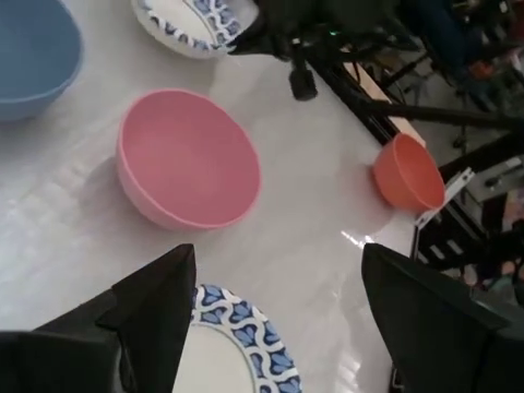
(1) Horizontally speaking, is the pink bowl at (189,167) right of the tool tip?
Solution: no
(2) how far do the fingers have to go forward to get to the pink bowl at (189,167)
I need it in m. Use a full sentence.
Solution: The forward distance from the fingertips along the gripper's axis to the pink bowl at (189,167) is 0.299 metres.
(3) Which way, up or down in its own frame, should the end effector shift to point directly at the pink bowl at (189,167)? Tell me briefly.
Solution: It's down.
